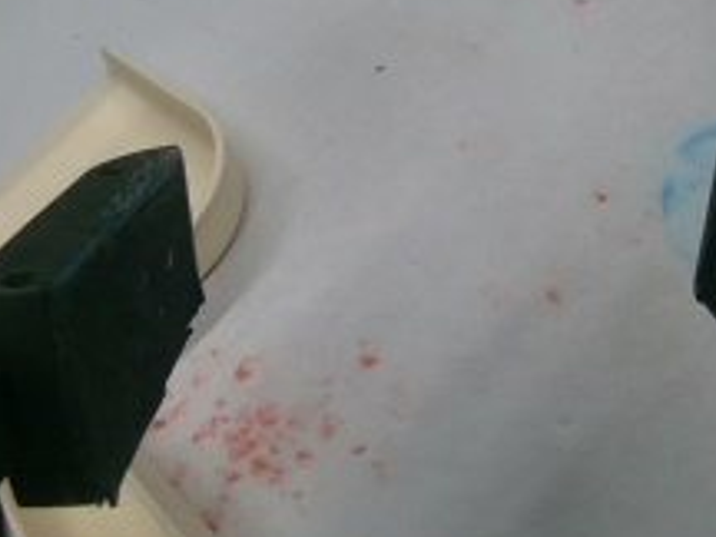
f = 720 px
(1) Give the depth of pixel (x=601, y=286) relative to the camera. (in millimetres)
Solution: approx. 161 millimetres
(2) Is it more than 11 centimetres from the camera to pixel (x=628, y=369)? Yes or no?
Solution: yes
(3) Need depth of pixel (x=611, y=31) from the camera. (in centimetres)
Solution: approx. 19.8 centimetres
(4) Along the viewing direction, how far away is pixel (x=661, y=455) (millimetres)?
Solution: approx. 139 millimetres
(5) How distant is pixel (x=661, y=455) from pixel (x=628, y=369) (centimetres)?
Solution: approx. 1.9 centimetres
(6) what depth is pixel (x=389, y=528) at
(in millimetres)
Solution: approx. 151 millimetres
